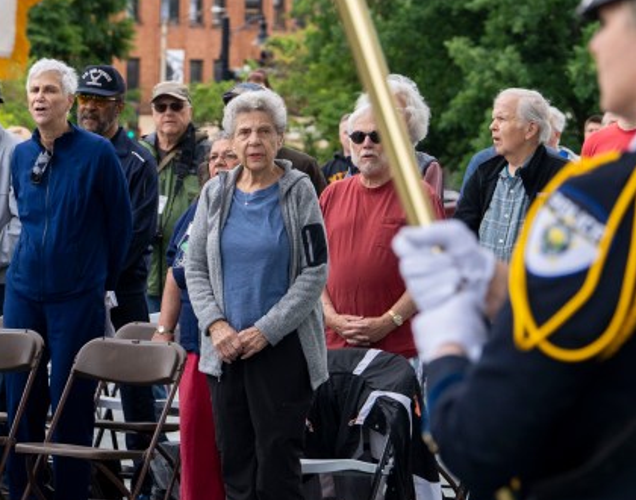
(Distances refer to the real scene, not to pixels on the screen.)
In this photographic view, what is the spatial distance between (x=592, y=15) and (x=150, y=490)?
13555mm

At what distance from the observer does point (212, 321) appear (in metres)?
13.5

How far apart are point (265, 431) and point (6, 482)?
13.6 ft

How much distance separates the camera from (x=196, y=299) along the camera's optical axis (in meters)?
13.7

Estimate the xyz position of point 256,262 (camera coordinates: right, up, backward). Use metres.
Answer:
(-0.25, -0.05, -13.52)

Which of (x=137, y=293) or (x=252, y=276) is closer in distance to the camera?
(x=252, y=276)

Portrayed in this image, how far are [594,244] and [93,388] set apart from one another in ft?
37.5

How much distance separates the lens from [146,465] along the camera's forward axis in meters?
14.4

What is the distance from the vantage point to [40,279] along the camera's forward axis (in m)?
15.8

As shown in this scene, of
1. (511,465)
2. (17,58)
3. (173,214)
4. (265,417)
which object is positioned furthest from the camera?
(173,214)

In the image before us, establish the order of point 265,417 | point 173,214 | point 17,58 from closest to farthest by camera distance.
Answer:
point 17,58, point 265,417, point 173,214

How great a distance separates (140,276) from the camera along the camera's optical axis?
18.4 metres

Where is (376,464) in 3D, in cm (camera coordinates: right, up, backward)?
(25, -92, -1399)

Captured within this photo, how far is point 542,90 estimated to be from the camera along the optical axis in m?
78.6

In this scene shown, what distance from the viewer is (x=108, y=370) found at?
15182mm

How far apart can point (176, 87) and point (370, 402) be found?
5.81 metres

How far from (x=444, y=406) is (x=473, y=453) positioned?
0.13 metres

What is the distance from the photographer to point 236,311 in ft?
44.3

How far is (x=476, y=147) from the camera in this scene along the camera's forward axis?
259ft

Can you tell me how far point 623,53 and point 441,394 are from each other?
548mm

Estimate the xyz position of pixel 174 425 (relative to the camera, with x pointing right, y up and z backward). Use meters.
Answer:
(-0.69, -0.84, -15.79)

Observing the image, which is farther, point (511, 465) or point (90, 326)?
point (90, 326)
